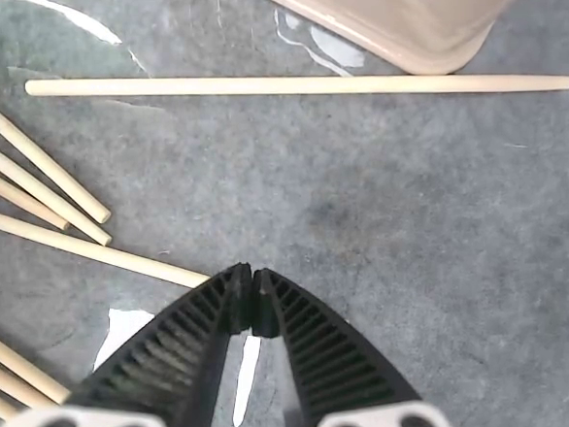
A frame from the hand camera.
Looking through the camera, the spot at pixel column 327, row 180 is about 6.3 in away.
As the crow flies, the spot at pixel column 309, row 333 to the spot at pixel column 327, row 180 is 2.9 in.
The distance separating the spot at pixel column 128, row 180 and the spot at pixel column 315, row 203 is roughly 2.8 in.
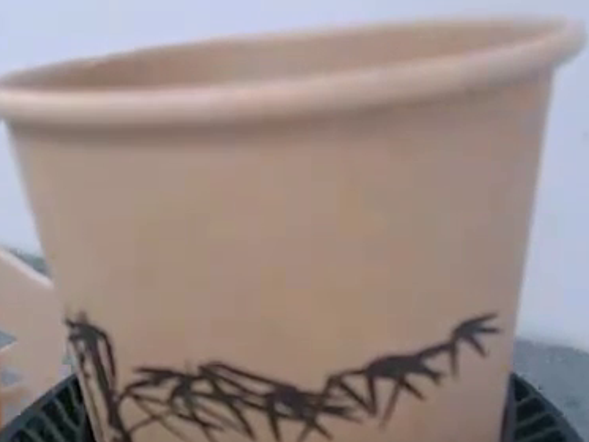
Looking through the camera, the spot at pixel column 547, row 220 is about 13.7 in away.
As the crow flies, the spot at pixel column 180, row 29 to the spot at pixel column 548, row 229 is 7.6 in.
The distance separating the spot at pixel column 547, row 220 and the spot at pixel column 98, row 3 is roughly 8.9 in.
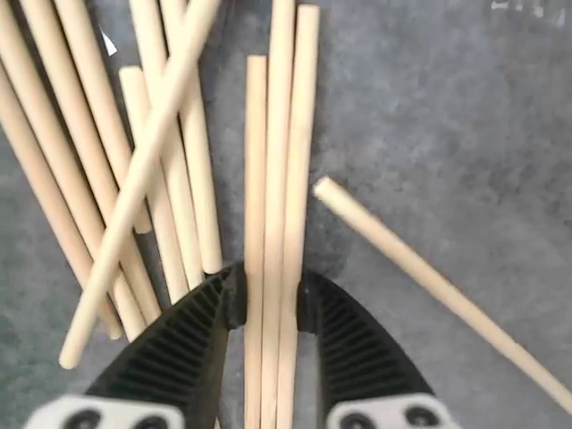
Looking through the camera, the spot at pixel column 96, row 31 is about 3.6 in away.
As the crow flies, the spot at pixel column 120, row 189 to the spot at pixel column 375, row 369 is 3.0 in.
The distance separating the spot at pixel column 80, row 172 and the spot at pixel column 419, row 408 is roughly 3.7 in.
